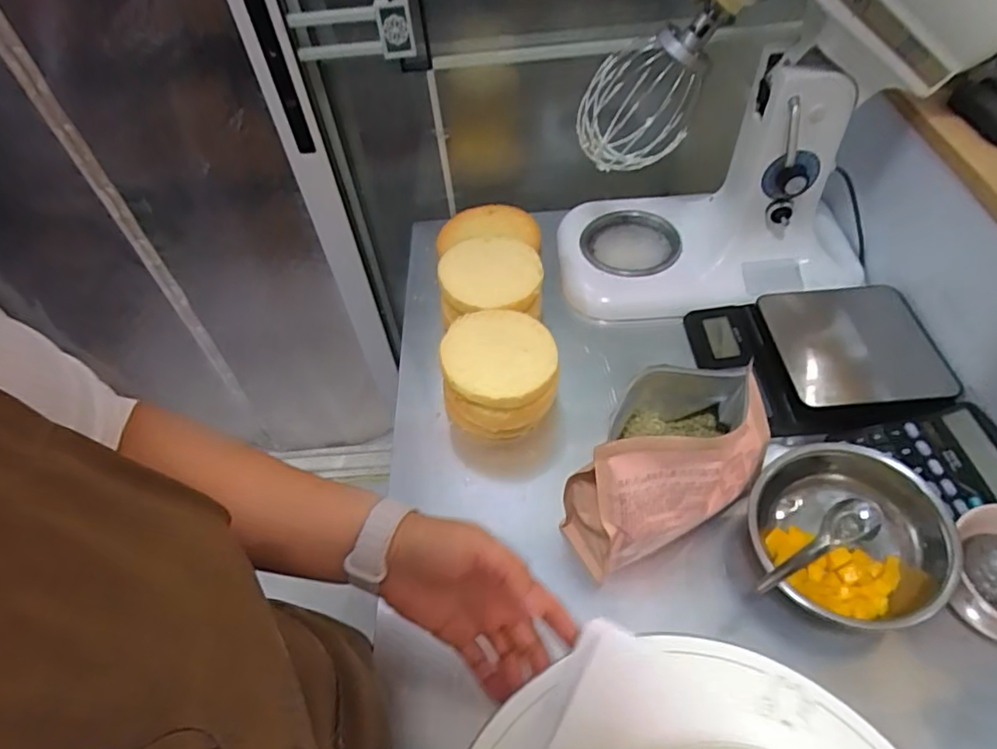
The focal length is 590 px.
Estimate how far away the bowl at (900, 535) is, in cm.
52.0
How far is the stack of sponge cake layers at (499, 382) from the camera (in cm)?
66.1
